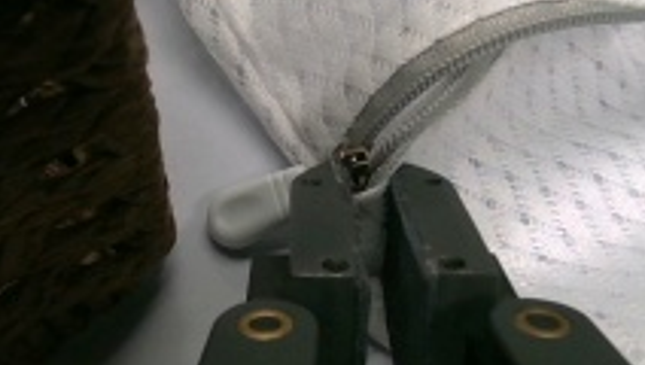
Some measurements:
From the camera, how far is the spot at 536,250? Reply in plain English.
The spot at 536,250 appears at a camera distance of 100 mm.
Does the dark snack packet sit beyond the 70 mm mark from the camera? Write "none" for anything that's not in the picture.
none
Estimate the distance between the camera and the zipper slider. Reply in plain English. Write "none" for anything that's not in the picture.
As far as I can tell, the zipper slider is 101 mm from the camera.
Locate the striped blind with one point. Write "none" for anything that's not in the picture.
none
